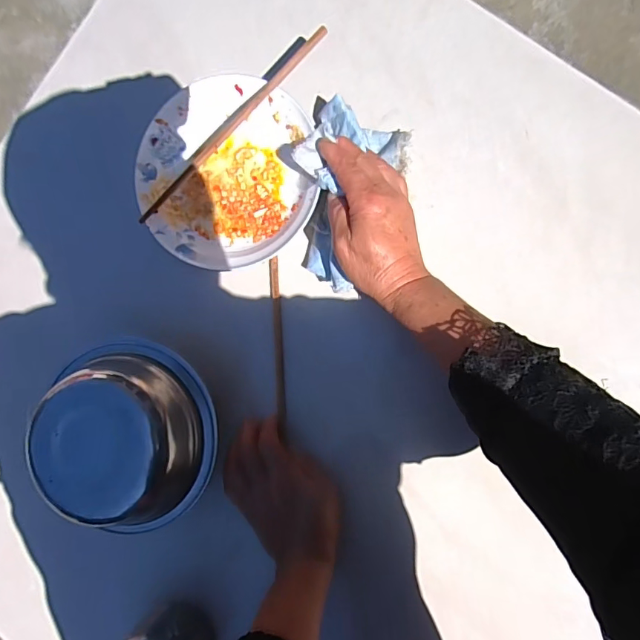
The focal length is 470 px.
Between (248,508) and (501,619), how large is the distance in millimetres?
249

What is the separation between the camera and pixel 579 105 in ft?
1.338

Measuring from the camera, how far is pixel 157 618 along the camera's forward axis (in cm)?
44.8

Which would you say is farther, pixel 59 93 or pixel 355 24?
pixel 59 93

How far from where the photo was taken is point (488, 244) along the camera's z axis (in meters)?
0.423

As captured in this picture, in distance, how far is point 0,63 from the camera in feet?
4.162

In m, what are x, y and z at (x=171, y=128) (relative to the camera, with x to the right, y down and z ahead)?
(-0.142, -0.183, 0.446)

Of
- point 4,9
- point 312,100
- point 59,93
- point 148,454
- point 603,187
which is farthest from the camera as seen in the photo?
point 4,9

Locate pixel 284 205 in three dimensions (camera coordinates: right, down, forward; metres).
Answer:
(-0.033, -0.108, 0.438)

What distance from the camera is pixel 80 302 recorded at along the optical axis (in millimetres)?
499

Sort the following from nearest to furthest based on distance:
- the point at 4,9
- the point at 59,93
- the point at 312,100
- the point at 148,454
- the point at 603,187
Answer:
the point at 148,454, the point at 603,187, the point at 312,100, the point at 59,93, the point at 4,9

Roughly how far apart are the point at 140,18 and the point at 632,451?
1.814 feet

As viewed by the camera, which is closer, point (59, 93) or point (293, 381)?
point (293, 381)

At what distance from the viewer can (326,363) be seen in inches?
17.47

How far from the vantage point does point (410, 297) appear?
1.167 feet

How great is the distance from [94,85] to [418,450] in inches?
19.42

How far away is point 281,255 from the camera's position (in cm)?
44.7

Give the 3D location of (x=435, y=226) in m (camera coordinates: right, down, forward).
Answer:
(0.106, -0.085, 0.426)

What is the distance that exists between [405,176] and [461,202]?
0.185ft

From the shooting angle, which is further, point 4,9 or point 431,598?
point 4,9

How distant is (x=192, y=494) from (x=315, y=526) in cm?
10.9

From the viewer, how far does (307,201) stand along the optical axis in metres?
0.418

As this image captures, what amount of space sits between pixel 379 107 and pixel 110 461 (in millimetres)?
387
